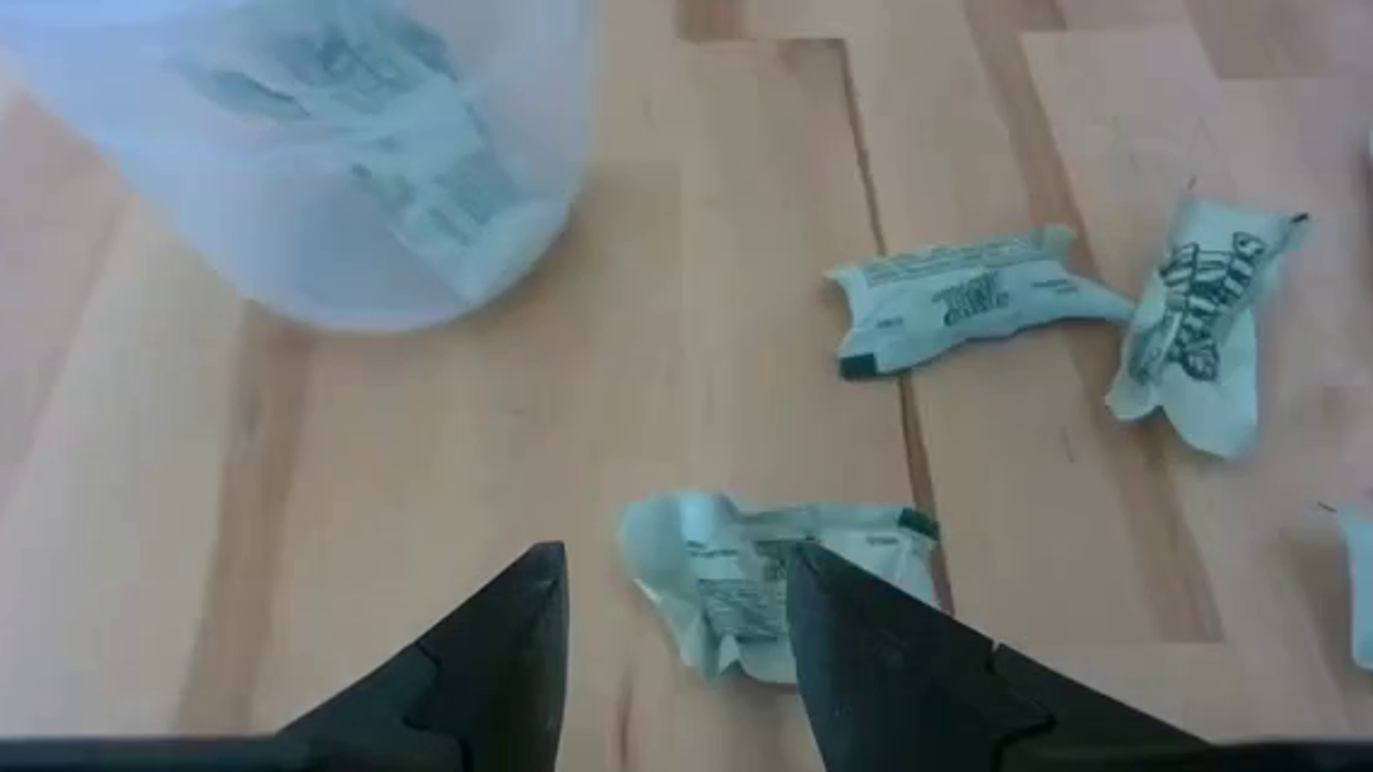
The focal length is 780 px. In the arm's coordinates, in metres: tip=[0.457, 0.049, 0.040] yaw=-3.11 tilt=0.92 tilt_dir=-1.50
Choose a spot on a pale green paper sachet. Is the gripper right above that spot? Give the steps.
Pale green paper sachet: at (1190, 341)
Going straight down, the gripper lands at: (679, 634)
Offset right in the picture ≈ 0.096 m
Offset up in the picture ≈ 0.049 m
Picture right, in the arm's axes = (cos(yaw), sin(yaw)) = (cos(-3.11), sin(-3.11)) = (-1.000, -0.032)
Picture up, in the arm's axes = (-sin(yaw), cos(yaw)) = (0.032, -1.000)
Move = offset right * picture right + offset up * picture up = 0.096 * (-1.000, -0.032) + 0.049 * (0.032, -1.000) = (-0.094, -0.052) m
Goal = tip + move = (0.457, 0.049) + (-0.094, -0.052) = (0.363, -0.003) m
Length of the move = sqrt((-0.094)^2 + (-0.052)^2) = 0.107 m
Lined up (within 0.02 m)? 0.107 >= 0.02, so no
